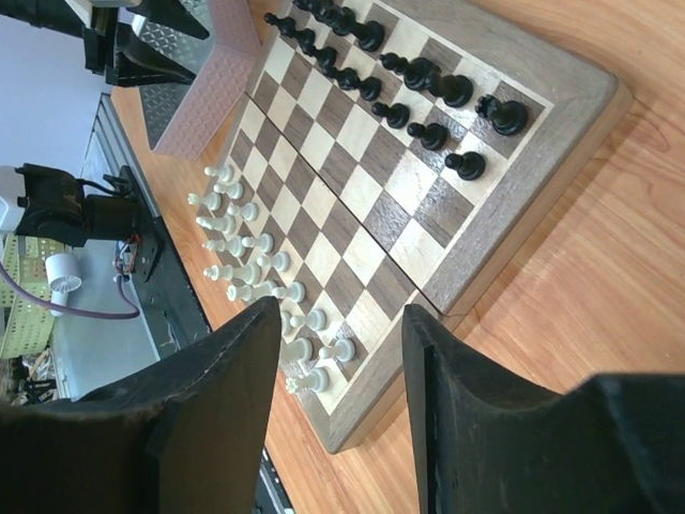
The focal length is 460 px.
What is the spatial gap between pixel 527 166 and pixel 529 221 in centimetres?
2.9

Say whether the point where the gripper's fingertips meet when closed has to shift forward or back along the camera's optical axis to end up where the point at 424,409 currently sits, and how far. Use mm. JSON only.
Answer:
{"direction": "back", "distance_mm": 58}

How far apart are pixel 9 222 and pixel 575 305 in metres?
0.604

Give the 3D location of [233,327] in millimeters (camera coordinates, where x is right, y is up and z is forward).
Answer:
(-27, -18, 116)

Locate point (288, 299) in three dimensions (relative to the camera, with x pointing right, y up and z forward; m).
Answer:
(-0.042, -0.033, 0.362)

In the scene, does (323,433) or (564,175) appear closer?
(564,175)

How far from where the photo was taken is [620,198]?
0.706 feet

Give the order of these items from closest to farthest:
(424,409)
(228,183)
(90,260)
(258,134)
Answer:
(424,409), (258,134), (228,183), (90,260)

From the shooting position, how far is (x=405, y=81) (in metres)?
0.278

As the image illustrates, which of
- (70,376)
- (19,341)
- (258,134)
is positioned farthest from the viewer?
(19,341)

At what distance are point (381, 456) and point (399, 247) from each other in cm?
15.1

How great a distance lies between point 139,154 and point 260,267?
40.3 cm

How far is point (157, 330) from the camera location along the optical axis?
1.986 ft

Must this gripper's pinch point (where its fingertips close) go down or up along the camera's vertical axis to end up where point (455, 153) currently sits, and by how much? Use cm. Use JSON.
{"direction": "up", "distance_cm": 7.5}

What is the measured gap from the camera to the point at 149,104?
20.96 inches

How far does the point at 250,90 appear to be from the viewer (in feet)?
1.355

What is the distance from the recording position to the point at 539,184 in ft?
0.723

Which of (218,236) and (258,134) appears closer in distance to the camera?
(258,134)

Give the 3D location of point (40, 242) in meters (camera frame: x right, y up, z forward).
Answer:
(-0.602, 0.029, 0.928)

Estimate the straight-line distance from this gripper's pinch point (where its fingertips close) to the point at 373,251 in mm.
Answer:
153

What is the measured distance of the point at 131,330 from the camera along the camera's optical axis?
67.8 cm

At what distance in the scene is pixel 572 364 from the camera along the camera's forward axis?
0.230 metres

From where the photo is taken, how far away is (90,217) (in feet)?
2.018

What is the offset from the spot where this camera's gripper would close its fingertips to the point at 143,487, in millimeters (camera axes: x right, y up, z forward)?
(-25, -12, -90)

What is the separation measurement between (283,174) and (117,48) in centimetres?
16.2

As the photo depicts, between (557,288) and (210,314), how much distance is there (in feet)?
1.250

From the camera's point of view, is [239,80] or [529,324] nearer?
[529,324]
